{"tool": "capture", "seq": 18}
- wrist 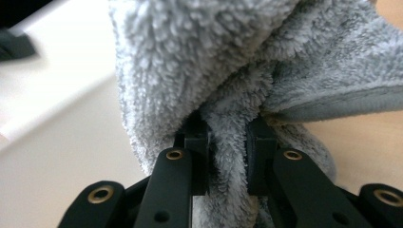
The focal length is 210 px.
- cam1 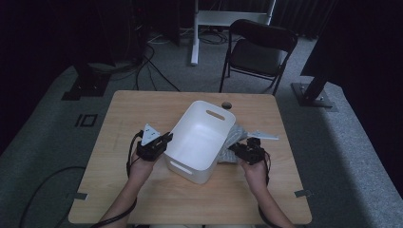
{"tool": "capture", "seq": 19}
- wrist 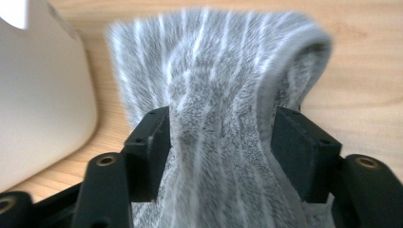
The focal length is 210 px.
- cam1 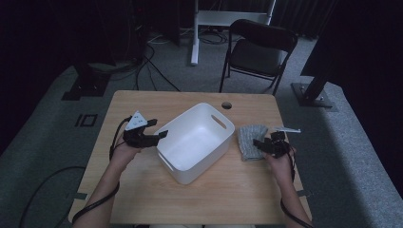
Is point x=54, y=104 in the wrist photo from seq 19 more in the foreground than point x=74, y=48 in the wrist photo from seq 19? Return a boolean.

True

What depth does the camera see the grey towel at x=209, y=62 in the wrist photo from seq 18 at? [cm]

The grey towel at x=209, y=62 in the wrist photo from seq 18 sits about 6.4 cm away.

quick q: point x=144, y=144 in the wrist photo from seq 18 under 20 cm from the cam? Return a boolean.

True

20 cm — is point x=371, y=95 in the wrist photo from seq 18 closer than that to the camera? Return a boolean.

True

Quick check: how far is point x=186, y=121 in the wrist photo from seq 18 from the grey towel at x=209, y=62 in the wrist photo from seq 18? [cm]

I'd say 3.1 cm.

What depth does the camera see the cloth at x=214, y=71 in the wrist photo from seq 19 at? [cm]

Somewhere near 17.2 cm.

